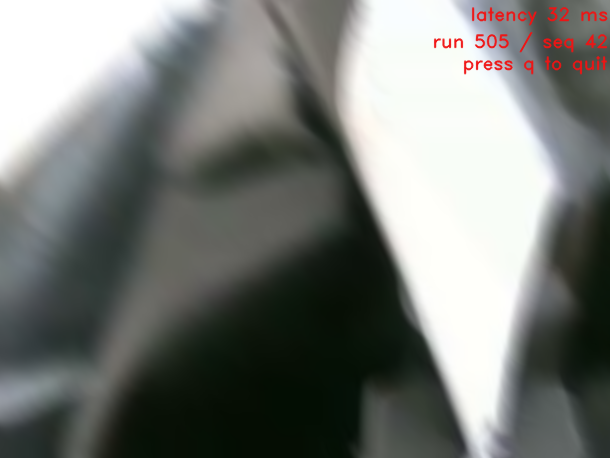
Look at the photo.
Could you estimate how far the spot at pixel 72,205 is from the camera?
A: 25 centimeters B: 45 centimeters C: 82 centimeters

A

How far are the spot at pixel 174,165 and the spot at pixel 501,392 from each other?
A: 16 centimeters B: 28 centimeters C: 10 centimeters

A

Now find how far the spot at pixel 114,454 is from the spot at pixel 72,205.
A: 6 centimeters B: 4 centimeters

A

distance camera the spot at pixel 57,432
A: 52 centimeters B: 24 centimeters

B

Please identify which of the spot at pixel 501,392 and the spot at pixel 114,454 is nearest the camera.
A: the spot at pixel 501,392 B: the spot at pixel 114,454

A

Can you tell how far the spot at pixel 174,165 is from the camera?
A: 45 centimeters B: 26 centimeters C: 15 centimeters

B

